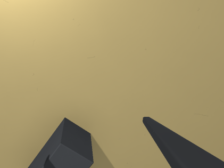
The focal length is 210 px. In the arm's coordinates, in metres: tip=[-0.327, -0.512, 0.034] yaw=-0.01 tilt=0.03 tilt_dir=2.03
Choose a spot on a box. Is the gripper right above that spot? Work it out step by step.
Box: pixel (61, 158)
Where the gripper would land: (69, 83)
Offset right in the picture ≈ -0.006 m
Offset up in the picture ≈ -0.056 m
Picture right, in the arm's axes = (cos(yaw), sin(yaw)) = (cos(-0.01), sin(-0.01)) = (1.000, -0.010)
Picture up, in the arm's axes = (-sin(yaw), cos(yaw)) = (0.010, 1.000)
Move = offset right · picture right + offset up · picture up = -0.006 · (1.000, -0.010) + (-0.056) · (0.010, 1.000) = (-0.007, -0.056) m
Goal = tip + move = (-0.327, -0.512) + (-0.007, -0.056) = (-0.334, -0.568) m
Distance to move = √((-0.007)² + (-0.056)²) = 0.056 m
Lined up (within 0.02 m)? 0.056 ≥ 0.02, so no
